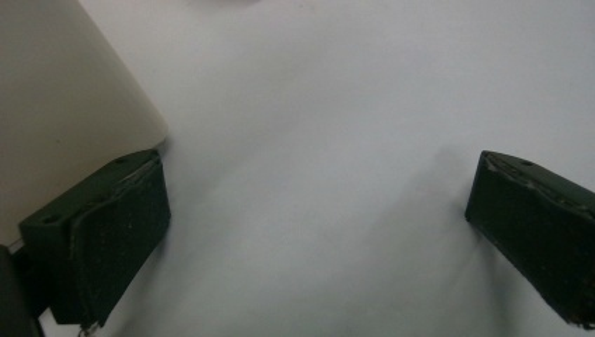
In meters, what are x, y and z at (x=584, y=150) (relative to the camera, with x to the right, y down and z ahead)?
(0.102, -0.006, 0.107)

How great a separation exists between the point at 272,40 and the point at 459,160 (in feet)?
0.277

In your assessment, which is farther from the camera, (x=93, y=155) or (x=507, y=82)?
(x=507, y=82)

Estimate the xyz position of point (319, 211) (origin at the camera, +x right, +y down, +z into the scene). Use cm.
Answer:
(0.7, 1.3, 9.7)

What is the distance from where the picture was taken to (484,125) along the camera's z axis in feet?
0.362

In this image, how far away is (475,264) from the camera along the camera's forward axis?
0.092 meters

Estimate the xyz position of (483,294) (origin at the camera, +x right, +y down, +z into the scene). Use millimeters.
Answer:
(54, 37, 89)

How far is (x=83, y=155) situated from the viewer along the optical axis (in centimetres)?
7.5

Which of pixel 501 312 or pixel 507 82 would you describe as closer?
pixel 501 312

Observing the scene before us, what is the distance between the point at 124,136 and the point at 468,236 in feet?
0.342

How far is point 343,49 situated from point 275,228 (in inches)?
2.99

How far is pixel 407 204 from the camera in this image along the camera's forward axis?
0.098 meters

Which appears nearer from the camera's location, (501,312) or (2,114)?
(2,114)

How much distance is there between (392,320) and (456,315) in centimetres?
1.9

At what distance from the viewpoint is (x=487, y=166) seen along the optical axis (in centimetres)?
7.6

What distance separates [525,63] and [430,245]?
8.8cm

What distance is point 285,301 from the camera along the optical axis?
8.7 centimetres

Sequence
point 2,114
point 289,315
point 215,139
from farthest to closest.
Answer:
point 215,139 → point 289,315 → point 2,114

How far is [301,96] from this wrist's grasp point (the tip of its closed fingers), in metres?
0.030

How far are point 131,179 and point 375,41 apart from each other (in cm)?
10.4

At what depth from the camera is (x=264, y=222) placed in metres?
0.095

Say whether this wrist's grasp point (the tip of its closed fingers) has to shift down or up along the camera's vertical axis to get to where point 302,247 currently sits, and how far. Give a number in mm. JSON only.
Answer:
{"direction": "down", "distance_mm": 22}

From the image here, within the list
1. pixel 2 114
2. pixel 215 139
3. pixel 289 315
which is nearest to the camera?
pixel 2 114

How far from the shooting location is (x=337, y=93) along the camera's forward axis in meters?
0.114

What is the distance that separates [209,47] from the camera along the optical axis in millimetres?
121

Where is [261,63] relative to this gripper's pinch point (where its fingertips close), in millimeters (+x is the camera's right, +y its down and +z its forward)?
(-24, -43, 7)

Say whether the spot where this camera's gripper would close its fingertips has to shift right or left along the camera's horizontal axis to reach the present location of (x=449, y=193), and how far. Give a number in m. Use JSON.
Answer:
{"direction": "right", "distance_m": 0.040}
